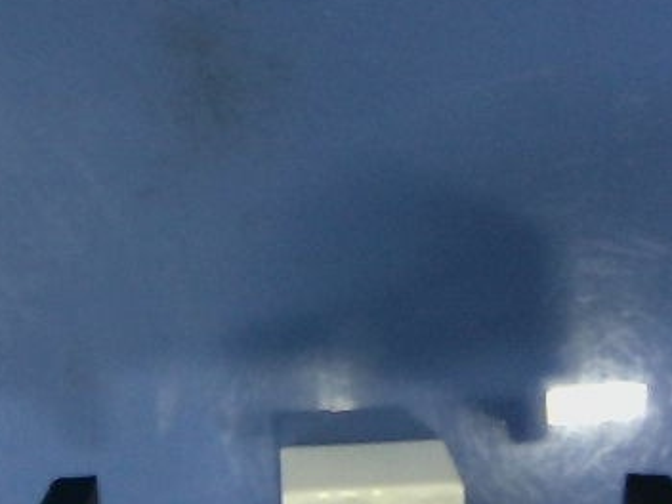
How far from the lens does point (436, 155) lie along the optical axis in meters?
0.174

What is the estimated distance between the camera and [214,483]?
0.186 m

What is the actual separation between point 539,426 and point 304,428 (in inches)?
1.90

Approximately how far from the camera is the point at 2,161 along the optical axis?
0.170m

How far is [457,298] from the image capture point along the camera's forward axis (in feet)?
0.591

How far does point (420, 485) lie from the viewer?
0.546 ft

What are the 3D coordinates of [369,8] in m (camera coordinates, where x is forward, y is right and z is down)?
(0.167, 0.006, -0.047)

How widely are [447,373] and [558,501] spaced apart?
0.120ft

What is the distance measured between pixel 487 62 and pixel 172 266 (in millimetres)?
74

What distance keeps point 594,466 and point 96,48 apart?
13.2cm

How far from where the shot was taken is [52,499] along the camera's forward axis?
0.457 ft

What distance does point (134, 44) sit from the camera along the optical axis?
0.166 metres

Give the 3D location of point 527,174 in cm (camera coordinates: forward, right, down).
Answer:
(17.6, 3.8, -1.5)

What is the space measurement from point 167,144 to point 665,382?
0.112 meters

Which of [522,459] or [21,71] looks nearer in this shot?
[21,71]

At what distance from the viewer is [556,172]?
176mm

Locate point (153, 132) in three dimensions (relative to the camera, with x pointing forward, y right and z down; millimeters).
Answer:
(170, -36, -23)

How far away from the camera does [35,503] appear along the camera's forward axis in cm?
18.5

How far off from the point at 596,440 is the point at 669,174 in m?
0.056
